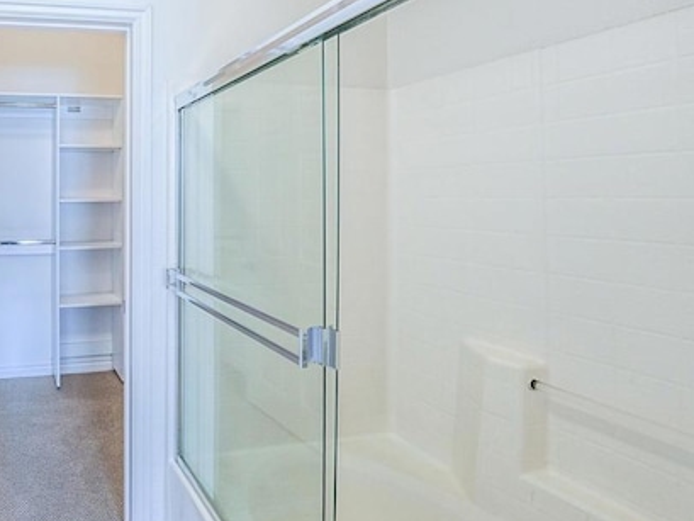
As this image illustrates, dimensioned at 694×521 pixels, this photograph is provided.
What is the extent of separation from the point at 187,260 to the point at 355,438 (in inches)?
38.5

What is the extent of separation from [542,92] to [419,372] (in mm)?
1143

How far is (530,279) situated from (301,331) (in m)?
0.85

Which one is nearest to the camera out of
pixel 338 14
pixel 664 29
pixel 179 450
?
pixel 338 14

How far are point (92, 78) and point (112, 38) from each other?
0.31 metres

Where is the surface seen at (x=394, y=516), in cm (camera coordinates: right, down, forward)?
(15, 85, 225)

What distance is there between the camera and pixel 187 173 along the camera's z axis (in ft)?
7.77

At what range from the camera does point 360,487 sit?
239 cm

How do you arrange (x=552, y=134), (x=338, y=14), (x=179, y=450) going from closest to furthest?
1. (x=338, y=14)
2. (x=552, y=134)
3. (x=179, y=450)

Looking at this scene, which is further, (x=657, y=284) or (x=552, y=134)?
(x=552, y=134)

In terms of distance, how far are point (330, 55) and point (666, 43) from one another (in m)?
0.80

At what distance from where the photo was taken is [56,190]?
4.29 m

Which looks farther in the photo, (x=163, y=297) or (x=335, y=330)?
(x=163, y=297)

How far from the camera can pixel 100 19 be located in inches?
89.2

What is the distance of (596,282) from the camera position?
1.86 m

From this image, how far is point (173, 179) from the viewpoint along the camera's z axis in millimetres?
2383

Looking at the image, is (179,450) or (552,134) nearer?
(552,134)

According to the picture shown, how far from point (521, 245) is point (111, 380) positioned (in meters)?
3.29

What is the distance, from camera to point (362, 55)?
8.97 ft

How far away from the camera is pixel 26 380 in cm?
441

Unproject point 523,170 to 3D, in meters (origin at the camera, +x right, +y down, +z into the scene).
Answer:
(0.54, -0.28, 2.13)

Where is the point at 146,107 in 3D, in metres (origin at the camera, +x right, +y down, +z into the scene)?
(-0.72, -0.55, 2.33)

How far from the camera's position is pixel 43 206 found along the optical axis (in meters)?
4.51
